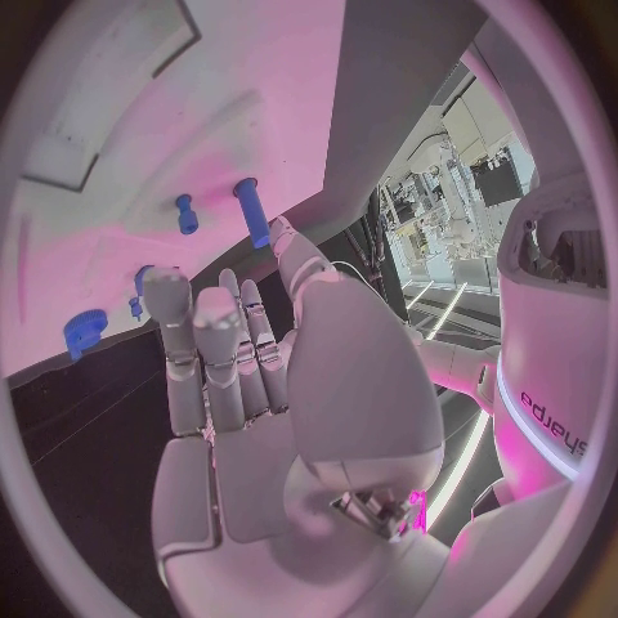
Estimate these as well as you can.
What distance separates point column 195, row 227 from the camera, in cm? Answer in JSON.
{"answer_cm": 9.9}
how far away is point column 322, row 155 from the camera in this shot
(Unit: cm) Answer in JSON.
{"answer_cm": 14.9}
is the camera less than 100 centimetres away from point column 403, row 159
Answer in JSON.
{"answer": false}
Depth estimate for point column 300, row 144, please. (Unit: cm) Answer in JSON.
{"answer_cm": 12.1}
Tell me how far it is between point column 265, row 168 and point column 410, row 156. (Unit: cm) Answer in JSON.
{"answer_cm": 270.6}
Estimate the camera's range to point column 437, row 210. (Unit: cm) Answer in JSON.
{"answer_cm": 233.7}
